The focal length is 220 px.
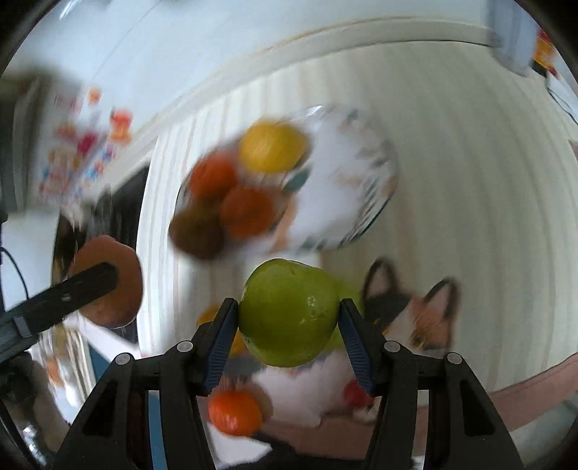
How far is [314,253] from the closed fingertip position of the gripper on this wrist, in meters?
0.09

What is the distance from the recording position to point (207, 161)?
228mm

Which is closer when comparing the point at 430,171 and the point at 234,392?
the point at 430,171

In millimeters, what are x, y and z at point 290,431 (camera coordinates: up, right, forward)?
(-209, 4, 187)

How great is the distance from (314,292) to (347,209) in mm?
117

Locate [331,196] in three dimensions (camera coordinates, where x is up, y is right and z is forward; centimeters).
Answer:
(4.7, 4.1, 20.6)

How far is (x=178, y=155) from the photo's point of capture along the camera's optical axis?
13.83 inches

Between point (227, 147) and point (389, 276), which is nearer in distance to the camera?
point (389, 276)

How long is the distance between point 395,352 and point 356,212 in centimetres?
14.2

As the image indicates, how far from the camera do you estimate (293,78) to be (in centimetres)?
26.6

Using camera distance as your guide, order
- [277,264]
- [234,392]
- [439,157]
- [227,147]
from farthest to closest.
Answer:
[227,147]
[234,392]
[439,157]
[277,264]

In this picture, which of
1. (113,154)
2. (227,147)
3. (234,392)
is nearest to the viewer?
(234,392)

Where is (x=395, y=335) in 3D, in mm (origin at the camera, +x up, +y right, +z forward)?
(-78, 94, 167)

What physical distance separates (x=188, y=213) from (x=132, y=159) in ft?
1.43

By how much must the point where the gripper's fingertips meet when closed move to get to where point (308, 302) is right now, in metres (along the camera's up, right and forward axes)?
(0.011, 0.008, -0.031)

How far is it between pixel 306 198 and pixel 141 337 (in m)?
0.38

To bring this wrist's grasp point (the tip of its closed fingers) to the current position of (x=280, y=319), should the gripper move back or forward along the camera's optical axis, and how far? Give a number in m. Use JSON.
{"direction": "back", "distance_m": 0.032}

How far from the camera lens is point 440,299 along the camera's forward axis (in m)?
0.15

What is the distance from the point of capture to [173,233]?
8.03 inches

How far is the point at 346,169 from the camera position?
20.3 cm

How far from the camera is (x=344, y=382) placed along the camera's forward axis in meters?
0.18

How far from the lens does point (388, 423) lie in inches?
1.55

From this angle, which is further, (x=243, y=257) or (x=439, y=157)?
(x=243, y=257)

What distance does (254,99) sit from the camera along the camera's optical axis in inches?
11.46

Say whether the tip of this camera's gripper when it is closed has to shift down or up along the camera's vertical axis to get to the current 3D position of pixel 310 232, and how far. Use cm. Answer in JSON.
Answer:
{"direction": "up", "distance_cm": 4.9}

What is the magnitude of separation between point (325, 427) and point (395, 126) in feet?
1.07

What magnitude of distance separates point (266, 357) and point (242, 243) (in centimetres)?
15.3
